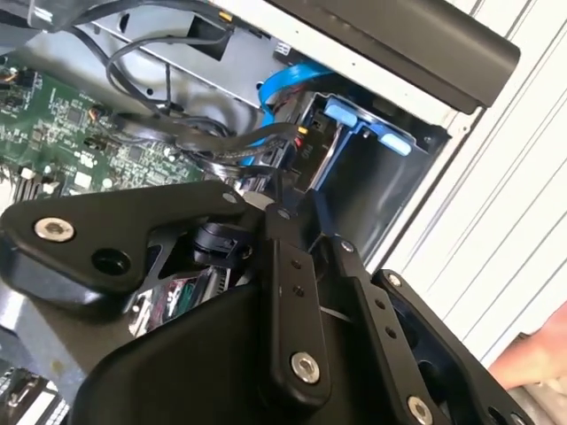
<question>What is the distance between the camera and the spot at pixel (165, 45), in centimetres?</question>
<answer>21.8</answer>
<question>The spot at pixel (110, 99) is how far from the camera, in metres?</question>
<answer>0.313</answer>
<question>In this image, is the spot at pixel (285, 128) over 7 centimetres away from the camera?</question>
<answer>Yes.</answer>
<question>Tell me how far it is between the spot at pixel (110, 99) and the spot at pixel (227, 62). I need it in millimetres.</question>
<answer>150</answer>
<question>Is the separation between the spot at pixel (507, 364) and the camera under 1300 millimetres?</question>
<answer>Yes.</answer>
